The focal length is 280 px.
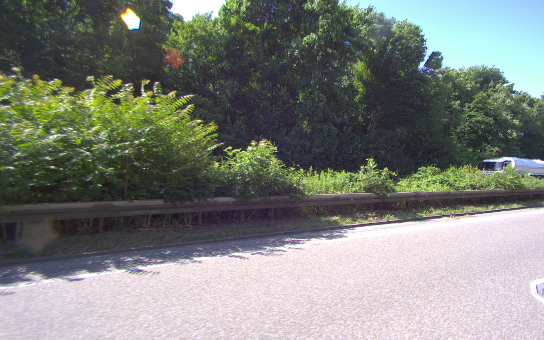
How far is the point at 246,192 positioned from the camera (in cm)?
676

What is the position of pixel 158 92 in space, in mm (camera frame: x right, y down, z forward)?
(-2489, -1650, 6002)

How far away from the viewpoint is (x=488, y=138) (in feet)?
168

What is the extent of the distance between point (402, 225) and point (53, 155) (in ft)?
27.1

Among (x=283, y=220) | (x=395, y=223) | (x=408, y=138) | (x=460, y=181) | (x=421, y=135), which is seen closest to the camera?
(x=283, y=220)

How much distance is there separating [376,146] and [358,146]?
9.99 feet

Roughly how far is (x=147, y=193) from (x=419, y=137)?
42.7m

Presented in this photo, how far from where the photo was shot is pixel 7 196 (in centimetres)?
478

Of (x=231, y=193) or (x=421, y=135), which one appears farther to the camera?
(x=421, y=135)

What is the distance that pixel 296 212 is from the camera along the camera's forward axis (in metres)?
8.41

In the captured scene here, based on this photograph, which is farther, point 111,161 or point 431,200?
point 431,200

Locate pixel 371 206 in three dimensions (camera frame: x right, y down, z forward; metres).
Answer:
(3.37, 1.14, 9.64)

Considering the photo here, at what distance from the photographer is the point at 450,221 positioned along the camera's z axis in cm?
883

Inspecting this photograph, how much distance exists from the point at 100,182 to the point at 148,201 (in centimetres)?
95

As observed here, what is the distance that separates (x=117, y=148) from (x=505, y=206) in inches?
622

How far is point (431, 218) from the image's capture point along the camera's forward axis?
9.44 m

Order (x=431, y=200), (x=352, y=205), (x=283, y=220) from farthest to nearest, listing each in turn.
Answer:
(x=431, y=200) > (x=352, y=205) > (x=283, y=220)

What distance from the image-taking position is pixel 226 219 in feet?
23.5

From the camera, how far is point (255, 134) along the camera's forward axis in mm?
28329

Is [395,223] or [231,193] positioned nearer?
[231,193]

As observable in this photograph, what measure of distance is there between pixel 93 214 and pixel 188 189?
182 cm

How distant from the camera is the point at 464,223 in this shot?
8435 mm

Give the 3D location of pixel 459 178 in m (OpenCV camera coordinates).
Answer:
(8.78, 0.30, 13.17)
